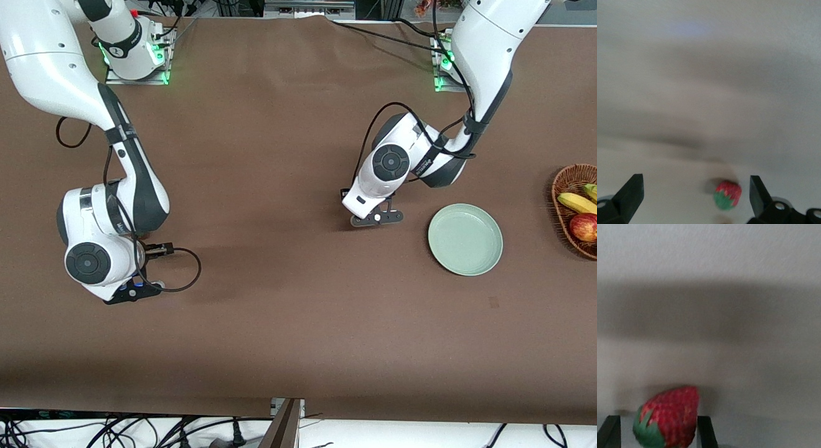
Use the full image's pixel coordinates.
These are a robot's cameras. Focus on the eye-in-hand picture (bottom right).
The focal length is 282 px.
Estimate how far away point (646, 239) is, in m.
0.131
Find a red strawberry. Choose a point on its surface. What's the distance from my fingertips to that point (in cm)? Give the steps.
Where the fingertips would meet: at (657, 432), depth ≈ 16.4 cm
Red strawberry: at (669, 419), depth ≈ 12.8 cm
Forward = object depth - fingertip depth = 12.8 - 16.4 = -3.6 cm
Right of the fingertips ≈ 0.8 cm
Down from the fingertips ≈ -2.0 cm
Distance = √(forward² + right² + down²) = √((-3.6)² + 0.8² + (-2.0)²) = 4.2 cm
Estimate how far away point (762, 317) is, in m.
0.141
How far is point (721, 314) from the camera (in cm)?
14.1
